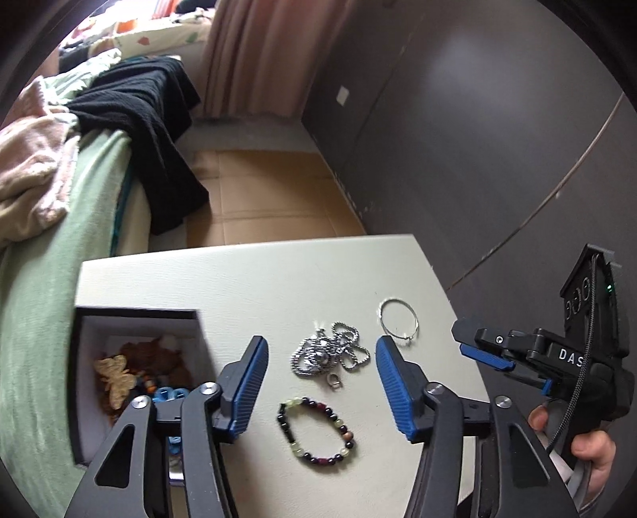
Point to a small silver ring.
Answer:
(333, 381)

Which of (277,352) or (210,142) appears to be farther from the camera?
(210,142)

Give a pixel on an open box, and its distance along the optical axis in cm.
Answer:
(137, 319), 13.3 cm

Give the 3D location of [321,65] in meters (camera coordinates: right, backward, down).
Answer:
(0.005, -1.039, -1.229)

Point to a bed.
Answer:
(52, 247)

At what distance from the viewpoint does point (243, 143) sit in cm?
109.0

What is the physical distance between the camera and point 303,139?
1268mm

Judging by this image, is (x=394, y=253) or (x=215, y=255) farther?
(x=394, y=253)

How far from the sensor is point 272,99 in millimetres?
1156

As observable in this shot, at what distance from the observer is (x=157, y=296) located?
189 mm

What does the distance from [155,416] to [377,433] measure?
0.193 metres

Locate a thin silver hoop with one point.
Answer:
[398, 322]

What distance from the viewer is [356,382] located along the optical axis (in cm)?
21.0

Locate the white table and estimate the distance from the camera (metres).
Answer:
(255, 287), 0.228 metres

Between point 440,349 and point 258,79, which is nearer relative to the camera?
point 440,349

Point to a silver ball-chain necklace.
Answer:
[329, 353]

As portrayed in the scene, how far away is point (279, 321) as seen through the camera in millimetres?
219

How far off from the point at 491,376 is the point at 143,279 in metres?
0.777

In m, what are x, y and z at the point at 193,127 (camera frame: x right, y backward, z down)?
(-0.716, -1.059, -0.842)

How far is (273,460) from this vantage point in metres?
0.152

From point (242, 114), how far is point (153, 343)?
1.489m

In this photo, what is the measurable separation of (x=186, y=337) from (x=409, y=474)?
0.780ft

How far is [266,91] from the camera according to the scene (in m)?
1.101
